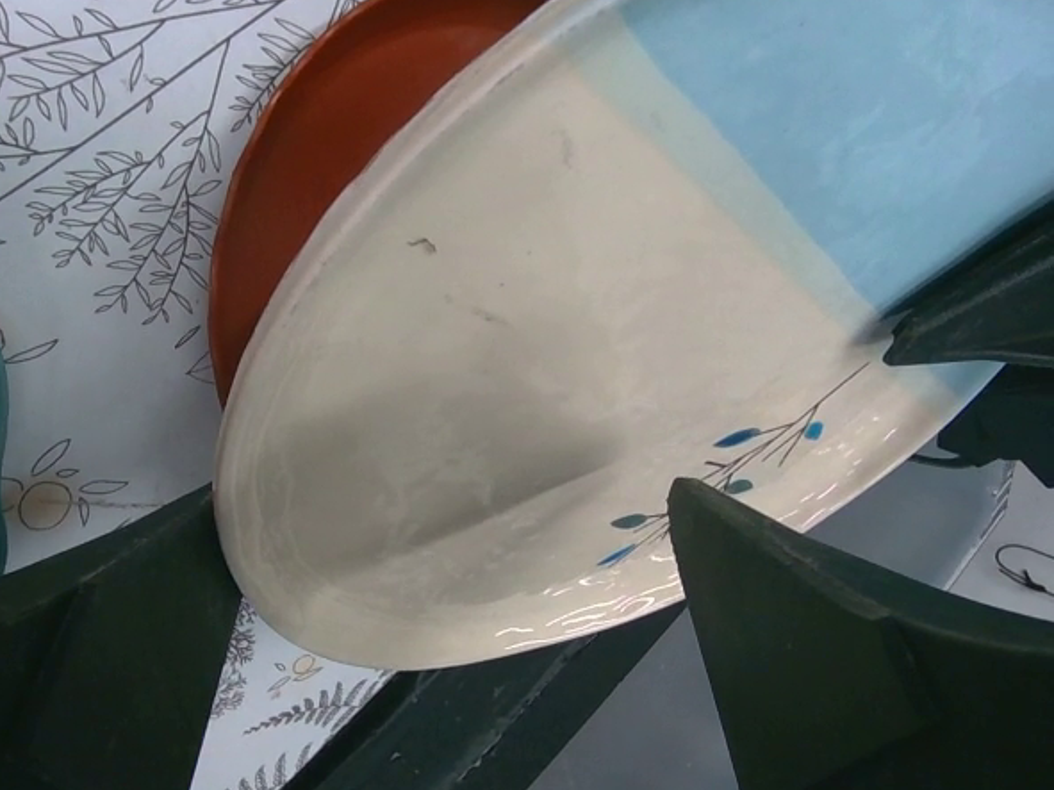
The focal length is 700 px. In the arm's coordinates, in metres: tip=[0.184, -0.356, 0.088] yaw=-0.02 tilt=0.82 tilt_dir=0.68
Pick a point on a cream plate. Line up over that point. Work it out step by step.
Cream plate: pixel (609, 280)
Going straight down, the gripper lands at: (460, 490)
Offset right in the image ≈ 0.014 m
Offset up in the image ≈ 0.047 m
Image right, in the arm's axes = (cos(yaw), sin(yaw)) = (cos(-0.02), sin(-0.02)) = (1.000, -0.020)
Image up, in the arm's axes = (-sin(yaw), cos(yaw)) = (0.020, 1.000)
Move = offset right × image right + offset up × image up = 0.014 × (1.000, -0.020) + 0.047 × (0.020, 1.000) = (0.015, 0.047) m
New position = tip + move = (0.184, -0.356) + (0.015, 0.047) = (0.199, -0.309) m
Distance to move = √(0.015² + 0.047²) = 0.049 m
Lined up before moving (within 0.02 m)? 0.049 ≥ 0.02, so no
